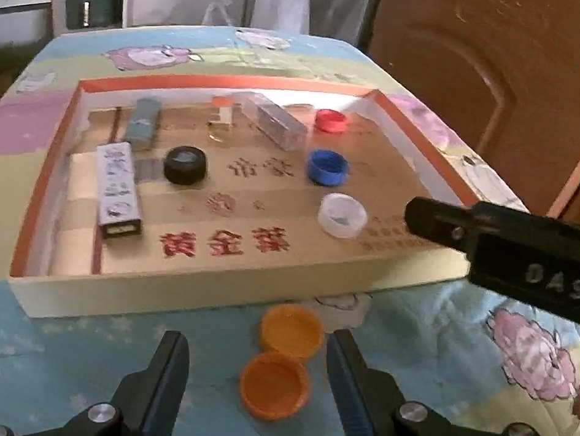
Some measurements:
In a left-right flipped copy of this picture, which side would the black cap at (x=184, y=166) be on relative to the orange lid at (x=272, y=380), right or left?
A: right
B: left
A
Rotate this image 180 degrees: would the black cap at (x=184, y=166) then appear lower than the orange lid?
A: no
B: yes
B
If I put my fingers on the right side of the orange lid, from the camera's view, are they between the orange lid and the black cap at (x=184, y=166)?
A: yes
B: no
B
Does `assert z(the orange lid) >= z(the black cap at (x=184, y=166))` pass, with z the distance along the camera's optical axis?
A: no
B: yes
A
